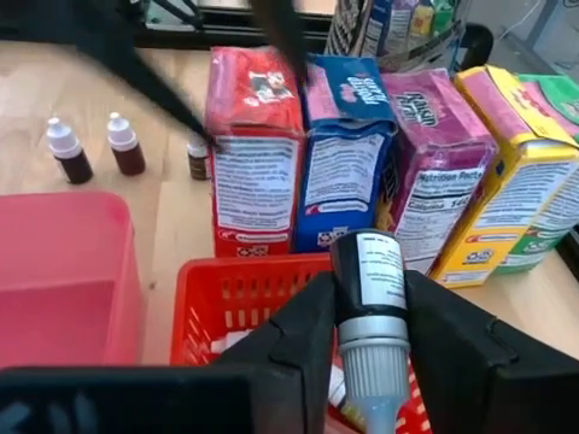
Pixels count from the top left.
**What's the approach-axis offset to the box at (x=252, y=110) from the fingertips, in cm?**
~8 cm

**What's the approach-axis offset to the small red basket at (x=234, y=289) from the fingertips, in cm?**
~8 cm

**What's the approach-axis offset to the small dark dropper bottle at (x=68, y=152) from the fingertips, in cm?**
~17 cm

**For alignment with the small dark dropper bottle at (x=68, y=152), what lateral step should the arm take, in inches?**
7 in to the left

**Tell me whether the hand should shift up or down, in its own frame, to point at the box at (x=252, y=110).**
up

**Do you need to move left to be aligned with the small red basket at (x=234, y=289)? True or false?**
true

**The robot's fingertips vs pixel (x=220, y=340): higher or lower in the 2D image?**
higher

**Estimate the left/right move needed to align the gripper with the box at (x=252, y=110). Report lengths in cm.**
4 cm to the left

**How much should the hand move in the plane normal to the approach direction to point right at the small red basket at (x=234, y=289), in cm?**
6 cm to the left, 5 cm down

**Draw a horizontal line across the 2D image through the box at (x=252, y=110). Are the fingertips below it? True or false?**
true

